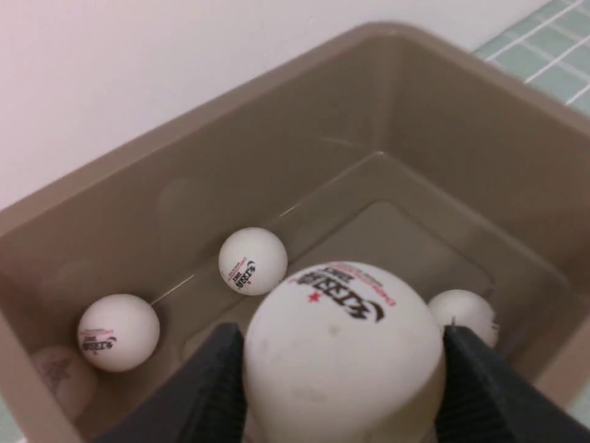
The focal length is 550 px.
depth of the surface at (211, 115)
That's 31.8 centimetres.
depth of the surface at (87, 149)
That's 29.8 centimetres.
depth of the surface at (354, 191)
That's 40.5 centimetres.
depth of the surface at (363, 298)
That's 10.0 centimetres.
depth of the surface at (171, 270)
That's 35.2 centimetres.
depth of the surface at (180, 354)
That's 32.3 centimetres.
